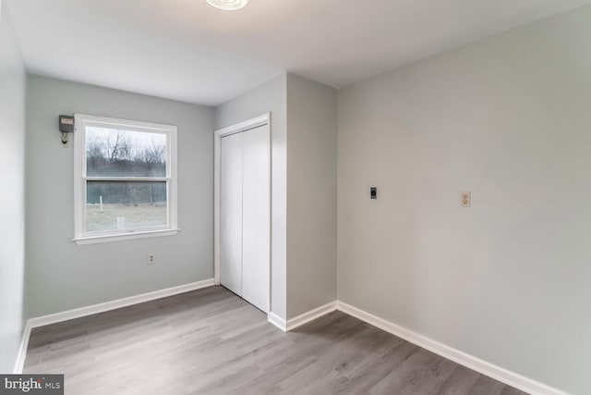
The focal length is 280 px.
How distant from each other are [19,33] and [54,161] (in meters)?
1.25

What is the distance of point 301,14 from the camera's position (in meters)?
1.79

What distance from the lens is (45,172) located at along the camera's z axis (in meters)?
2.78

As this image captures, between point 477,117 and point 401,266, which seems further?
point 401,266

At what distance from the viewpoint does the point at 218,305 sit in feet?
10.7

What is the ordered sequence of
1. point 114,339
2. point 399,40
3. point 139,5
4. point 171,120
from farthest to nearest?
1. point 171,120
2. point 114,339
3. point 399,40
4. point 139,5

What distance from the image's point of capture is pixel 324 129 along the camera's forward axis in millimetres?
3016

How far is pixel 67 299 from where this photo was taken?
2.92 m

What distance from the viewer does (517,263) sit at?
1.96 m

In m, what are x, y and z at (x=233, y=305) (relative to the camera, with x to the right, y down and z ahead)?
(-0.73, 1.26, 3.28)

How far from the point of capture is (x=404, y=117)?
2557mm

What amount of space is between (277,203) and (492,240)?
1813 millimetres

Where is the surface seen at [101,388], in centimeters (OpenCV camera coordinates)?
(-133, 131, 193)

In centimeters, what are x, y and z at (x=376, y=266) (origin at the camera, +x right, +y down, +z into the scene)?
(81, 69, 281)

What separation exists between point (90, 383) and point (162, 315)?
3.38ft

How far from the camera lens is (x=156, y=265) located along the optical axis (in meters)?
3.48

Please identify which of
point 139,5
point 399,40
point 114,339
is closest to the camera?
point 139,5

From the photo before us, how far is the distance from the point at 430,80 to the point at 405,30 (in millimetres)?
572

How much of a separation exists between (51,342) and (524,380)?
3766 mm

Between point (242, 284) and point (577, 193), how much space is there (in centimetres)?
317

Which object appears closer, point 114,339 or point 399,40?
point 399,40

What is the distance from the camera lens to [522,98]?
192cm

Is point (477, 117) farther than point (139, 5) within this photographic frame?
Yes
